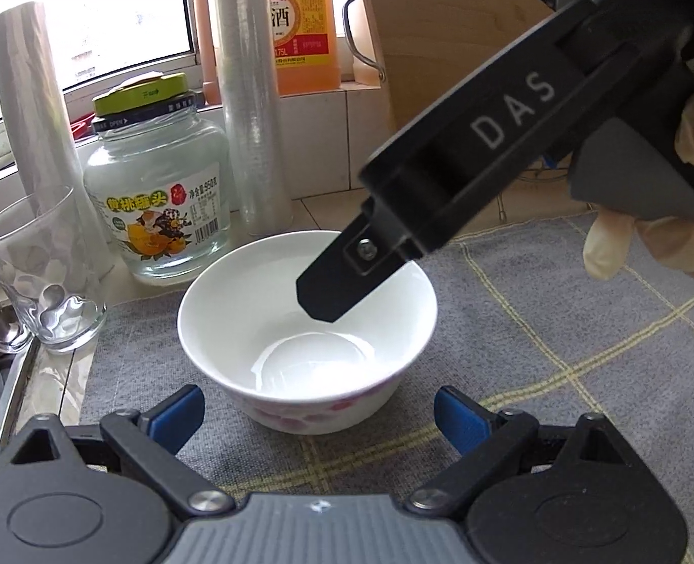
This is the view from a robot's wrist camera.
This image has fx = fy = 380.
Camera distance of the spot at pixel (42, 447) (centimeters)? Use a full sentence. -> From the lens, the spot at pixel (42, 447) is about 6.6 cm away.
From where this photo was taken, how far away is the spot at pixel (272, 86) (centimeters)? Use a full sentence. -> The camera sees the spot at pixel (272, 86) at a depth of 26.5 cm.
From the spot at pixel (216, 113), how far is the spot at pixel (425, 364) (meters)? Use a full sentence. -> Taking depth into account, the spot at pixel (216, 113) and the spot at pixel (425, 364) are 0.259 m apart.
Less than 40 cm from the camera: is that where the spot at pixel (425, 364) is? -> yes
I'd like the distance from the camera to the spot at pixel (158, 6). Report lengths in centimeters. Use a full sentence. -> In camera coordinates, the spot at pixel (158, 6) has a depth of 32.8 cm.
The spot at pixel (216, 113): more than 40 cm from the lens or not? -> no
